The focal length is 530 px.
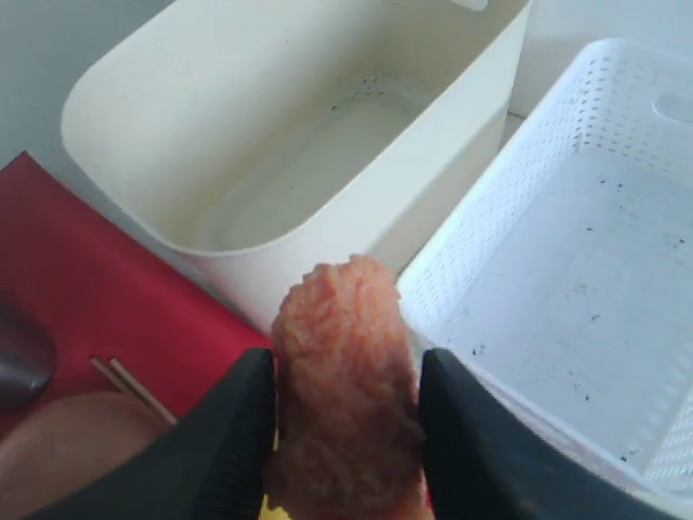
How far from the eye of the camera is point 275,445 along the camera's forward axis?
114 millimetres

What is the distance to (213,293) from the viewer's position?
14.55 inches

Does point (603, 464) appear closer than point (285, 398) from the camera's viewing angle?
No

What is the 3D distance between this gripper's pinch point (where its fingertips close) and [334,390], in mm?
16

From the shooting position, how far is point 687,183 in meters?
0.340

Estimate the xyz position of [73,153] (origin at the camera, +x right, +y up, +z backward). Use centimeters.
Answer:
(-13.8, 4.4, -27.5)

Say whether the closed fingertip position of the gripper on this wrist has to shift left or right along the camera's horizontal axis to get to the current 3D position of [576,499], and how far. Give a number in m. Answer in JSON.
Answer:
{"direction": "right", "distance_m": 0.026}

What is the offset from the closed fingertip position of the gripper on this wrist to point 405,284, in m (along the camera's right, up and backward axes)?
(0.028, 0.012, -0.135)

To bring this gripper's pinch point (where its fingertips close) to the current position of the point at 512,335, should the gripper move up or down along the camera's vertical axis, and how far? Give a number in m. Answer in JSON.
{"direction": "down", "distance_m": 0.024}

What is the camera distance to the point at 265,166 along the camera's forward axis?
428 millimetres

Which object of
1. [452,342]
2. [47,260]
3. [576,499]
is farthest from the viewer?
[47,260]

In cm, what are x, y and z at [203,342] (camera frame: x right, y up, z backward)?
(-9.2, -6.8, -35.1)

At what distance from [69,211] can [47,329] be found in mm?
99

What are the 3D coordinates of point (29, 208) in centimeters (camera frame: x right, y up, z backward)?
(-25.7, 2.5, -44.1)

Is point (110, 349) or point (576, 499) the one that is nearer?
point (576, 499)

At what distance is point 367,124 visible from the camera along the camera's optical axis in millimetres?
433

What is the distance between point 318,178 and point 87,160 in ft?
0.563

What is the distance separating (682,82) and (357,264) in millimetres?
282

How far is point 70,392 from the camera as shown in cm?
36.0

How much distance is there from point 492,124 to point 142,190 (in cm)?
22.9

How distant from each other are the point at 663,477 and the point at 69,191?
0.451 meters

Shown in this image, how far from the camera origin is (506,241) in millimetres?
353

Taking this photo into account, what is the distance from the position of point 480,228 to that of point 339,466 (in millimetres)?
229

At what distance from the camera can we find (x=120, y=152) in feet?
1.081

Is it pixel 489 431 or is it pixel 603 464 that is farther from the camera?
pixel 603 464

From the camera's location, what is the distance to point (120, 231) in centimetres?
41.1

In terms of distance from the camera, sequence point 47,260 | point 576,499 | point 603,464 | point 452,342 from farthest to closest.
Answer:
point 47,260, point 452,342, point 603,464, point 576,499
